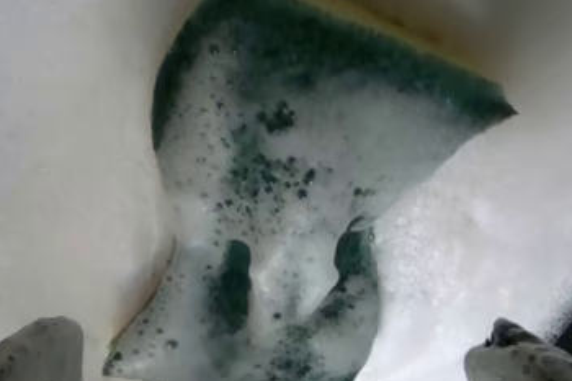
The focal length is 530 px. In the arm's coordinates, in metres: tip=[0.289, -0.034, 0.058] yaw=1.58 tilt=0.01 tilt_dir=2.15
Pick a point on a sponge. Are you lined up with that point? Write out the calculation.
Sponge: at (303, 151)
Going straight down, the gripper lands at: (269, 227)
Gap right in the picture ≈ 0.008 m
Gap up in the picture ≈ 0.021 m
Picture right, in the arm's axes = (cos(yaw), sin(yaw)) = (cos(1.58), sin(1.58)) = (-0.009, 1.000)
Picture up, in the arm's axes = (-sin(yaw), cos(yaw)) = (-1.000, -0.009)
Move = gap right × picture right + gap up × picture up = 0.008 × (-0.009, 1.000) + 0.021 × (-1.000, -0.009) = (-0.021, 0.008) m
New position = tip + move = (0.289, -0.034) + (-0.021, 0.008) = (0.268, -0.026) m
Distance to move = √((-0.021)² + 0.008²) = 0.022 m
Lined up (within 0.02 m)? 0.022 ≥ 0.02, so no
